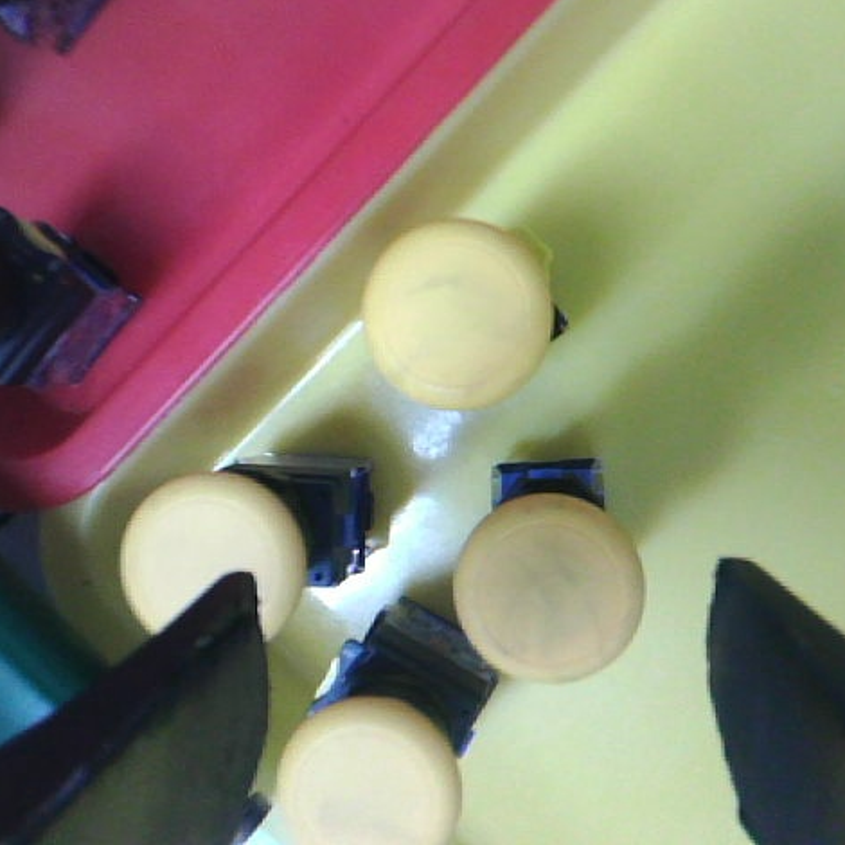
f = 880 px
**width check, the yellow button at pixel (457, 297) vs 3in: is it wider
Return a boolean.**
false

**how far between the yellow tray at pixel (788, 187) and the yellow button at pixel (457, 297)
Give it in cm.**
They're about 11.6cm apart.

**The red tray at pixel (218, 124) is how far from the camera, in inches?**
I'd estimate 9.9in.

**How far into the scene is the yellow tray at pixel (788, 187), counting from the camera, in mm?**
That's 241mm.

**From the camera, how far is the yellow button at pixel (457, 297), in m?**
It's 0.174m away.

